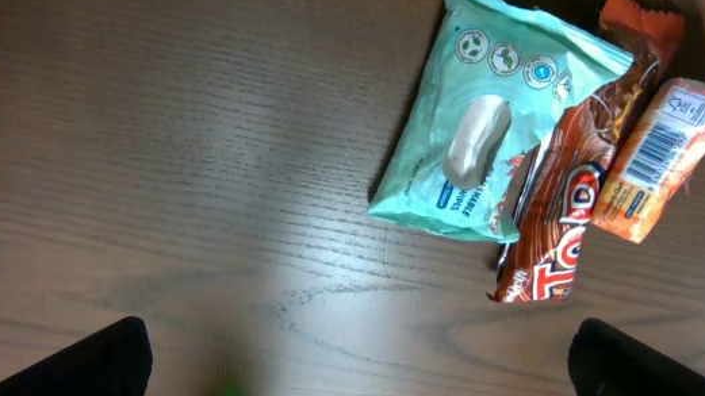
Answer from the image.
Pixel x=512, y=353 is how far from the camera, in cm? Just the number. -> 31.6
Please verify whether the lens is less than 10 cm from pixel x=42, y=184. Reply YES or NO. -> NO
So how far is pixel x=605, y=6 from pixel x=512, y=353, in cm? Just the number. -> 23.4
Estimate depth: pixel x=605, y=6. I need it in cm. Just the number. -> 18.9
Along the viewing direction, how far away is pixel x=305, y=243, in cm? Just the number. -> 26.3
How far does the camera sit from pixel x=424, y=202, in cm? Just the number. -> 21.2
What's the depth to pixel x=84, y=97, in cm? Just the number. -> 21.6
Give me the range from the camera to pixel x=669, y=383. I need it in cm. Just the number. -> 6.7
